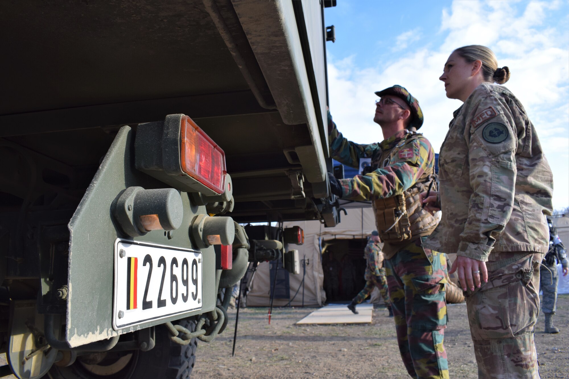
From the lens, the camouflage trousers at (420, 309) are about 3.39 m away.
By my estimate, the spot at (336, 187) is 3.27 m from the camera.
Relative to the camera, the spot at (276, 12) sits at a depth of 1.66 m.
The picture puts the spot at (483, 305) at a depth of 2.61 m.
The distance from the camera to the spot at (121, 282) is 1.84 m.
From the spot at (483, 305) to the camouflage trousers at (420, 309) it is 0.80 m.
The estimated distance from the spot at (336, 187) to the spot at (121, 282) is 1.66 m.
